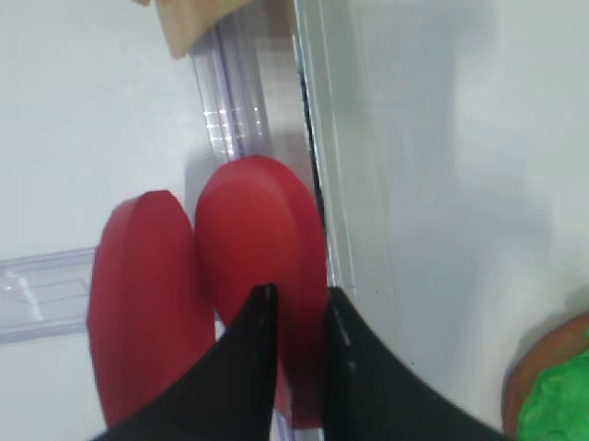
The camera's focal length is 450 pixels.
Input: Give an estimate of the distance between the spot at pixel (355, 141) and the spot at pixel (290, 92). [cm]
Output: 3.1 cm
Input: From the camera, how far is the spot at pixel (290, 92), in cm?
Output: 16.3 cm
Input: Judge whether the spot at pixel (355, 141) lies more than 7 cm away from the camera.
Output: yes
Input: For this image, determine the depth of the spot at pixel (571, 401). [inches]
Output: 6.9 in
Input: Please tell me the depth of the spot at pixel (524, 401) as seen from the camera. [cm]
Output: 17.8 cm
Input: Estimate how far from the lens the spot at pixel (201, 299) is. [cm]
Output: 15.0 cm
